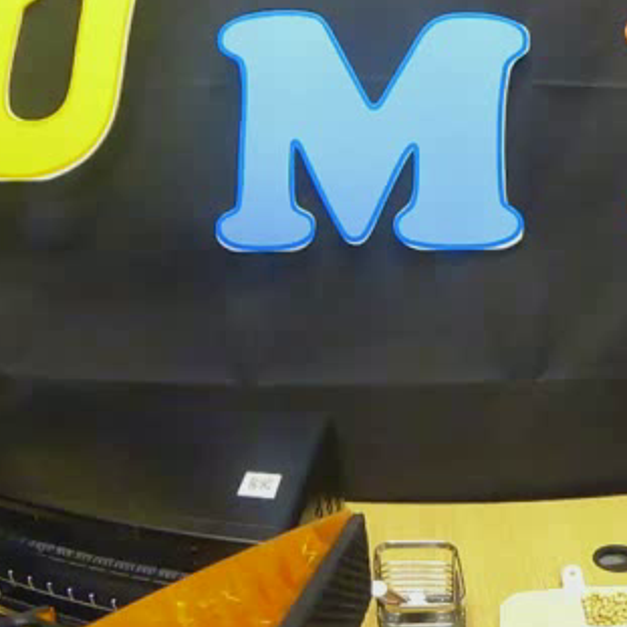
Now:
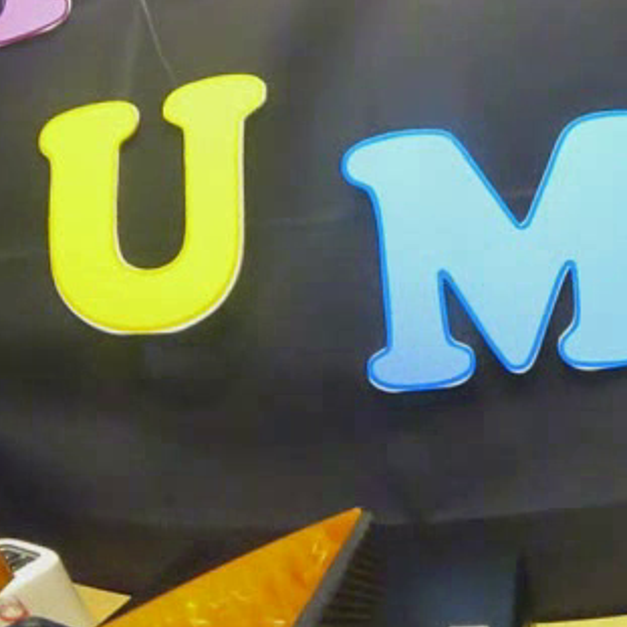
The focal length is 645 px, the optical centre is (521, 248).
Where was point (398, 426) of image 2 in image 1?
[237, 288]
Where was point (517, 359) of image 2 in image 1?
[353, 232]
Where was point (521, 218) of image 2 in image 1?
[374, 100]
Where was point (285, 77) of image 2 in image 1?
out of view
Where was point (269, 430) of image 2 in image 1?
[119, 285]
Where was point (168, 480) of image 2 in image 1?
[25, 332]
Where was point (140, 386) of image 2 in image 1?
[10, 238]
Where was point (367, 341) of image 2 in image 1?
[219, 202]
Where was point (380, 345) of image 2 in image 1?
[229, 206]
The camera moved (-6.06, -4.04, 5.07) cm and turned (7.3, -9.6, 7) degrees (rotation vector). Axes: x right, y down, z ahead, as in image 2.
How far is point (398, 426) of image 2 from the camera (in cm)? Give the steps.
In image 1: (237, 288)
Lens distortion: too large to triangulate
Depth ≈ 63.3 cm
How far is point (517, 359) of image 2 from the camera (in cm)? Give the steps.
In image 1: (353, 232)
Lens distortion: too large to triangulate
Depth ≈ 63.9 cm
